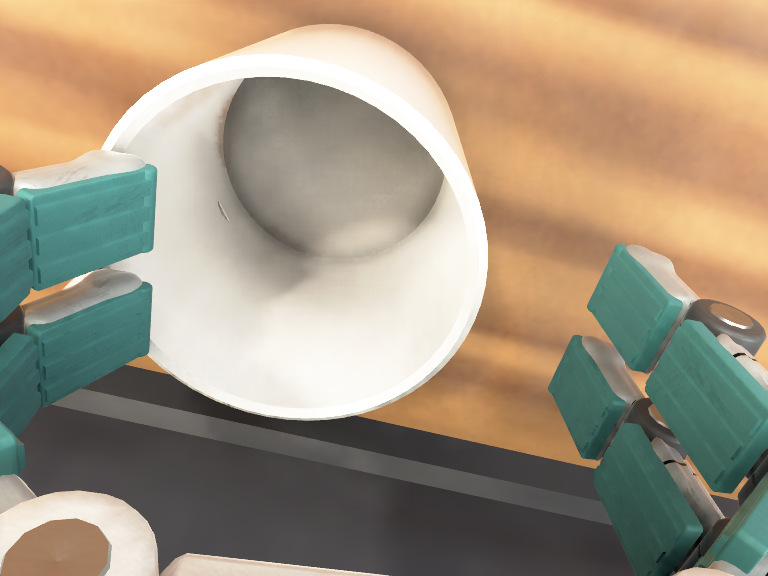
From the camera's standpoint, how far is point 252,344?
0.171 metres

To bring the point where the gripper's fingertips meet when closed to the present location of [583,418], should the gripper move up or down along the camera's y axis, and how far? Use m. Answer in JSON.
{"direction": "down", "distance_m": 0.034}

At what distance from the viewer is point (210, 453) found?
0.268 metres

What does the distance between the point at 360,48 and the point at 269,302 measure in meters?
0.084

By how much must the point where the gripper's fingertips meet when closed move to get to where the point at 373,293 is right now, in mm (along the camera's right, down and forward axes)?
(2, 4, 48)

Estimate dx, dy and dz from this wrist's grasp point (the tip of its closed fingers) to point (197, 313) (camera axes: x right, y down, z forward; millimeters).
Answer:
(-47, 9, 17)

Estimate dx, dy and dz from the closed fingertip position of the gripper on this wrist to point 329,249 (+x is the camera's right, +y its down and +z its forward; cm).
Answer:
(-1.5, -1.3, 7.5)

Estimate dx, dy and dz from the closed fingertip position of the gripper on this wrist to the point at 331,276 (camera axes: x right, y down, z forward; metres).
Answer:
(-0.014, -0.002, 0.065)

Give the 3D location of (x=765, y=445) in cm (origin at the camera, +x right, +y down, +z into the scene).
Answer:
(6.3, 2.6, 9.8)

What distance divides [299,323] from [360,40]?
0.278ft

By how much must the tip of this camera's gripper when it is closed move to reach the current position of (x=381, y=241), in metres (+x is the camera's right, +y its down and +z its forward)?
(0.004, -0.016, 0.072)

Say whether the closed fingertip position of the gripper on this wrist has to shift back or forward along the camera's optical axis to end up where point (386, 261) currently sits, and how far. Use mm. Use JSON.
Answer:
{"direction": "forward", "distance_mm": 65}

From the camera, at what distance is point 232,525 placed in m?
0.239

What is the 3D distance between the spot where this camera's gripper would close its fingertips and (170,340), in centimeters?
5.1

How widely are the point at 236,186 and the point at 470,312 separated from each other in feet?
0.379

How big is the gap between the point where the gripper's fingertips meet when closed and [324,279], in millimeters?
65

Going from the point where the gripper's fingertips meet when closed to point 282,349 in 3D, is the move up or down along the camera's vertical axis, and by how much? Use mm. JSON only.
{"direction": "down", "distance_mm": 20}

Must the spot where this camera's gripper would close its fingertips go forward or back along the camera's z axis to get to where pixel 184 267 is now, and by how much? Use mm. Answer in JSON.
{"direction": "forward", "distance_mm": 21}

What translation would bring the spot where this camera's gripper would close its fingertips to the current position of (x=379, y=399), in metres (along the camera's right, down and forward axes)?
(0.004, 0.030, 0.001)

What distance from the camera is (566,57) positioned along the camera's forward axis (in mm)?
193
